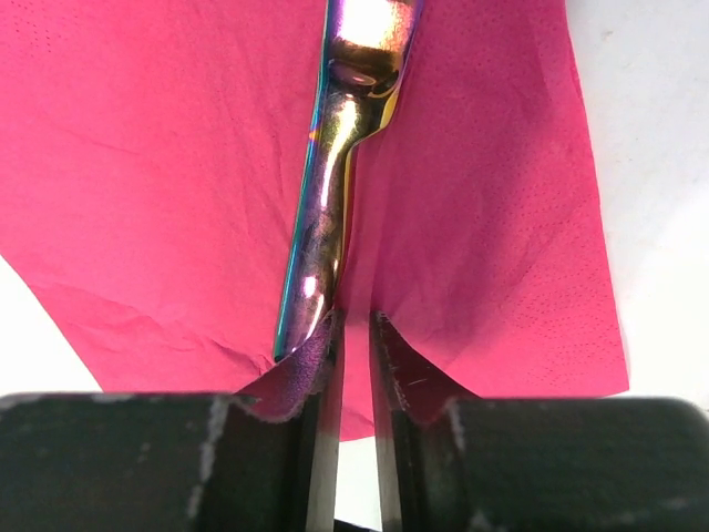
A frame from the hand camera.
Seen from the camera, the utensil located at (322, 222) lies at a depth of 12cm.
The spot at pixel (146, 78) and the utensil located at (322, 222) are 6cm apart.
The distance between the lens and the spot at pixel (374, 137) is 11cm.
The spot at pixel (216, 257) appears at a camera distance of 15cm.
